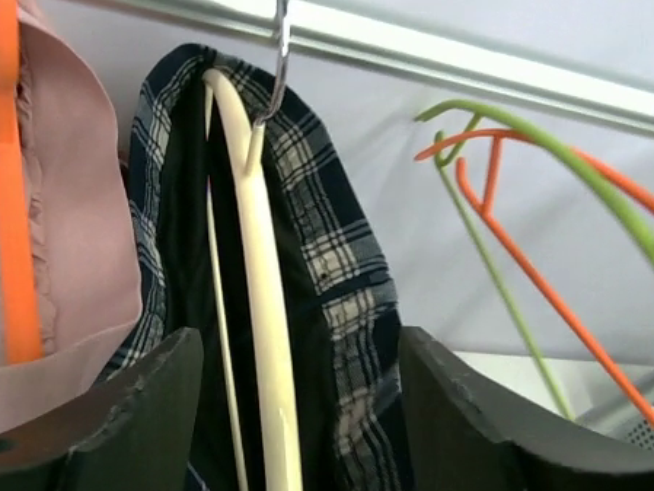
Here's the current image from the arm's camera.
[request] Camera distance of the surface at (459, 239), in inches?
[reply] about 25.1 in
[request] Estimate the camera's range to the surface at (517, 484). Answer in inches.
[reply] about 2.7 in
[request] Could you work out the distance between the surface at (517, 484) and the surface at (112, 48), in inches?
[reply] about 17.0 in
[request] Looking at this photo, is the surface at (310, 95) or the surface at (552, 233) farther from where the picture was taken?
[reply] the surface at (552, 233)
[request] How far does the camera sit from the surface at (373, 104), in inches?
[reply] about 19.1 in
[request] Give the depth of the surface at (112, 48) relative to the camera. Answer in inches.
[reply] about 16.5 in
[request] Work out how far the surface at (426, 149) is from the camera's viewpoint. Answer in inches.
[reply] about 20.8 in
